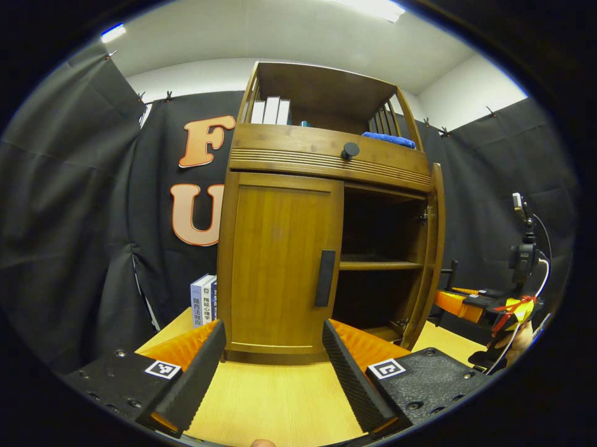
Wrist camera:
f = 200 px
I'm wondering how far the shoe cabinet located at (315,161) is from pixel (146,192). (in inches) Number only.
33
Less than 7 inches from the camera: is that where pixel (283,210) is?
no
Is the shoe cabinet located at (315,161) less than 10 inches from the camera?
no
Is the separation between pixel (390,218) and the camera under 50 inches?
yes
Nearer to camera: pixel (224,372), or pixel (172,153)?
pixel (224,372)
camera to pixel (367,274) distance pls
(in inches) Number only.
32
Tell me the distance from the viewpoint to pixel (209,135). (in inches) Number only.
32
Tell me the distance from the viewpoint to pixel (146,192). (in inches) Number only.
30
